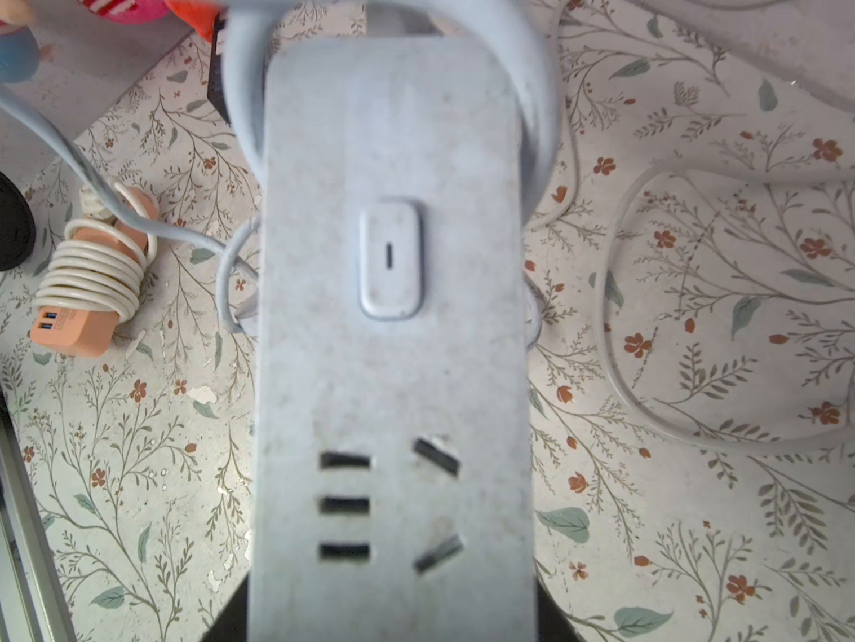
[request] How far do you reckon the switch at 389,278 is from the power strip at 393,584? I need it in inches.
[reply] 1.8
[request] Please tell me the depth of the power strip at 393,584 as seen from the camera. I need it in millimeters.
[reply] 59
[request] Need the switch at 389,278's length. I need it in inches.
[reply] 0.8
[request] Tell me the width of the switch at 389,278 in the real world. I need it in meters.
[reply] 0.011
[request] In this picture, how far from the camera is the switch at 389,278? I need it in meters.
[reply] 0.063
